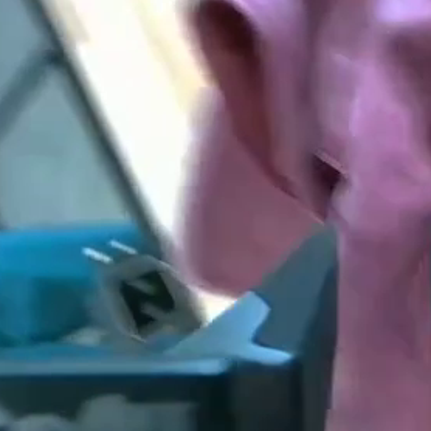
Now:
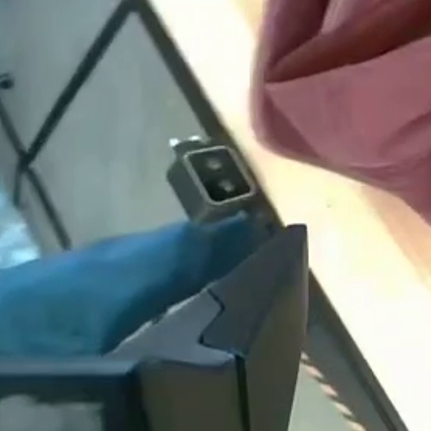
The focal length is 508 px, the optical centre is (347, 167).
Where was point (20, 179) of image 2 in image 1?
out of view
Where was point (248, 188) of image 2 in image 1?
[178, 308]
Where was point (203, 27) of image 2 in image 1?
[141, 119]
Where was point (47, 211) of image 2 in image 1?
out of view
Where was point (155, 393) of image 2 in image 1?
on the gripper
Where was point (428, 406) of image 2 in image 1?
out of view
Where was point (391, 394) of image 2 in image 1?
out of view
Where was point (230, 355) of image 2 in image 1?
on the gripper
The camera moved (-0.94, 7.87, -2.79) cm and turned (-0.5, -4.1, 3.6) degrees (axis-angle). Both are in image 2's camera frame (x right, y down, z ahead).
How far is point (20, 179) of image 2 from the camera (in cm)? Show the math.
Same point in image 1: out of view, so can't triangulate
Estimated depth ≈ 208.6 cm
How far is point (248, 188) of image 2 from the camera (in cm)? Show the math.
Same point in image 1: (178, 308)
Lens distortion: small
Corrected for the turn = (178, 308) rotated by (0.5, 4.1, -3.6) degrees = (227, 309)
Shift in y = 309 - 188 = 121 px
Pixels from centre = 309 - 167 = 142 px
Depth = (focal length * move down - pixels from centre * move ahead) / shift = (508 * 7.87 - 142 * (-2.79)) / 121 = (3997.96 - (-396.18)) / 121 = 4394.14 / 121 = 36.3 cm
